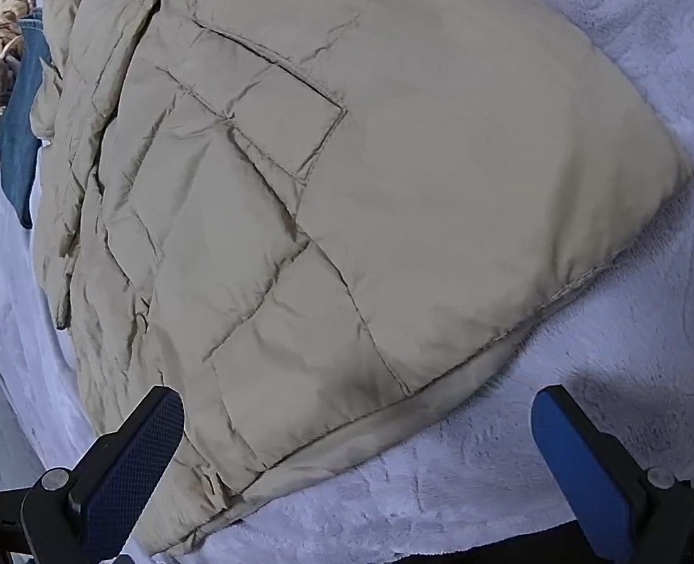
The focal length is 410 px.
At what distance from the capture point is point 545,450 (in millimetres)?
99

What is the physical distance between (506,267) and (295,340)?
9.7 cm

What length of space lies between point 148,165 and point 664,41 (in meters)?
0.263

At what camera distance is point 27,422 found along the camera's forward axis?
99.0 cm

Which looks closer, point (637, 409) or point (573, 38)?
point (573, 38)

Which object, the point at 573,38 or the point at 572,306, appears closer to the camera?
the point at 573,38

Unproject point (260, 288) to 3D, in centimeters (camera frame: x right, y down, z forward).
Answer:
(-3.9, 0.3, 18.5)

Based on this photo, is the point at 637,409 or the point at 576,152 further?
the point at 637,409

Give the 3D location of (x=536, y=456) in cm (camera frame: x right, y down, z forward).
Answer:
(6.8, 6.3, 12.9)

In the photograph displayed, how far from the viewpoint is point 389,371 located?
144 mm

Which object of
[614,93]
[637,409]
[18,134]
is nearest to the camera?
[614,93]

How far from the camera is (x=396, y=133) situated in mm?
129

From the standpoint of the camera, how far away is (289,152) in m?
0.164

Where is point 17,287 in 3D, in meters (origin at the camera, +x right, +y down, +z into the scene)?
(-0.780, 0.017, 0.748)

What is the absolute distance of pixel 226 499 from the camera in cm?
21.9

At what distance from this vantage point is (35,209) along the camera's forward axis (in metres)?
0.585

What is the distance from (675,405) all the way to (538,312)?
0.061 metres

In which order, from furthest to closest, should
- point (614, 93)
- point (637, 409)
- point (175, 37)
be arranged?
point (175, 37) > point (637, 409) > point (614, 93)

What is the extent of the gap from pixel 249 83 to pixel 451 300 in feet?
0.440

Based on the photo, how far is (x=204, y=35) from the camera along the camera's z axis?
19.7 cm

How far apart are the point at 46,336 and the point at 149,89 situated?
2.097 ft

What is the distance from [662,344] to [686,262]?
0.088ft

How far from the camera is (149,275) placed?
253 millimetres
